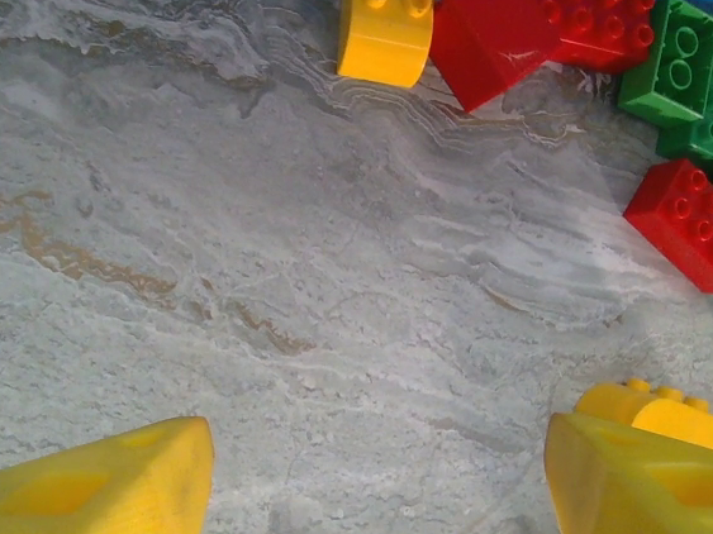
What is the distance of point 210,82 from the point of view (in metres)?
0.179

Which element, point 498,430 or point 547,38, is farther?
point 498,430

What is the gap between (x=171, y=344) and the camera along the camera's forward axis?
0.175 metres

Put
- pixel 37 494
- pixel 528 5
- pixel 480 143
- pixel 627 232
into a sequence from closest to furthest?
pixel 37 494, pixel 528 5, pixel 480 143, pixel 627 232

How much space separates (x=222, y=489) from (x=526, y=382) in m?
0.130

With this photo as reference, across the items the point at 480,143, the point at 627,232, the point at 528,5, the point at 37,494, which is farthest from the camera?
the point at 627,232

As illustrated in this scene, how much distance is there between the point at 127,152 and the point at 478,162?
0.136 metres

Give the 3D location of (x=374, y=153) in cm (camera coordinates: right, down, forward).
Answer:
(0.7, -4.5, 19.6)

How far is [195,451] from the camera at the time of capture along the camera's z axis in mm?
88

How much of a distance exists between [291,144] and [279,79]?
2.5cm

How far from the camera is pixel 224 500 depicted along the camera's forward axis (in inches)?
7.08

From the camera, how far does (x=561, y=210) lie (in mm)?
221

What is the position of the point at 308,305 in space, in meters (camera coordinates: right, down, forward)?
(-0.018, 0.015, 0.189)

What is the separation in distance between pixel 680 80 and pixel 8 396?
0.294 metres

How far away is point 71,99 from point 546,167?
0.188 metres

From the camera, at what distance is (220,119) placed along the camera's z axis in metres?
0.180

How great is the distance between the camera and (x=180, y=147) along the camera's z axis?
0.579 ft

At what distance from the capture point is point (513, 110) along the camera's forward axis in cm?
21.4

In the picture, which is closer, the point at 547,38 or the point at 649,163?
the point at 547,38

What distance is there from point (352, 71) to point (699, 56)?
16.2 cm

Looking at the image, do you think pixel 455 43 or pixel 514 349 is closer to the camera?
pixel 455 43

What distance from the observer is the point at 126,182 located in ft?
0.562

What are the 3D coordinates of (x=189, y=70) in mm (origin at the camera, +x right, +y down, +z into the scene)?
(-60, -71, 177)
